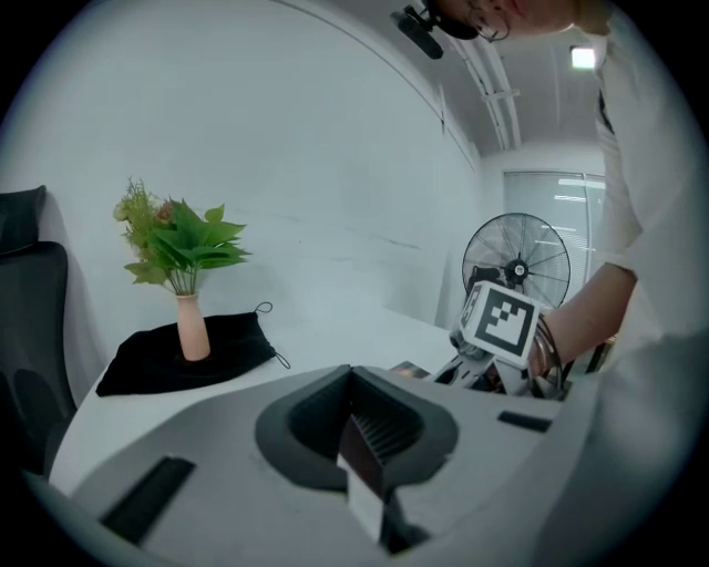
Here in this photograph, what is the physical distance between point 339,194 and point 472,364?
1.885ft

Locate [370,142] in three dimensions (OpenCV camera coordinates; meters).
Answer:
(0.065, -0.582, 0.564)

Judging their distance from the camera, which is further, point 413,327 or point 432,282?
point 432,282

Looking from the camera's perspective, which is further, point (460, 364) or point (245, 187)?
point (245, 187)

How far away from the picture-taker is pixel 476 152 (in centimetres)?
160.4

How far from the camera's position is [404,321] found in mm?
614

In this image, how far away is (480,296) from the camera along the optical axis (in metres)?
0.143

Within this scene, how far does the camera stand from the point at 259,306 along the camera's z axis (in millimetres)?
433

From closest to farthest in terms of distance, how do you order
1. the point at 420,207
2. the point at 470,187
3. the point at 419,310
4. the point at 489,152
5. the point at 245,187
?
1. the point at 245,187
2. the point at 420,207
3. the point at 419,310
4. the point at 470,187
5. the point at 489,152

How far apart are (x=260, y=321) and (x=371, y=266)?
17.89 inches

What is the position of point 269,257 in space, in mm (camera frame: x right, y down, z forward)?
(-234, -72, 430)

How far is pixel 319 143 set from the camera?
0.443 metres

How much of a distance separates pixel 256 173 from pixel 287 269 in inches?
11.14

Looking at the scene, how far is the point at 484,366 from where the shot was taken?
12.8 centimetres

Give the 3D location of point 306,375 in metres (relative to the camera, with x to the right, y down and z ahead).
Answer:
(-0.028, 0.054, 0.088)

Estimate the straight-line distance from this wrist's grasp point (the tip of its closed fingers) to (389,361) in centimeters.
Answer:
27.5

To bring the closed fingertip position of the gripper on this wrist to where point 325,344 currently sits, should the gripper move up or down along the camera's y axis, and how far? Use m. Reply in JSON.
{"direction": "down", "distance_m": 0.098}

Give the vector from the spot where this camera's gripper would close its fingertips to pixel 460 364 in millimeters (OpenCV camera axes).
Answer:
(122, 47, 64)

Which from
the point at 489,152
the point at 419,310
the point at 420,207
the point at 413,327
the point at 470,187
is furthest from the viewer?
the point at 489,152

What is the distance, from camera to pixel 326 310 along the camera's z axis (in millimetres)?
578

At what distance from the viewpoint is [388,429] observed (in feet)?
0.216

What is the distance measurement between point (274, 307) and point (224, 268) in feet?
0.574

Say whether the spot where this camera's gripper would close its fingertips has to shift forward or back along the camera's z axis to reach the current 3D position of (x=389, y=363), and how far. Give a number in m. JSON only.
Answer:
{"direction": "forward", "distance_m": 0.228}

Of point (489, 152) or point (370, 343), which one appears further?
point (489, 152)

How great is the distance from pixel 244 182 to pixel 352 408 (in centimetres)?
51.2

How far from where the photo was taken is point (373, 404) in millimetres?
77

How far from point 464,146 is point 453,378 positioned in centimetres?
218.6
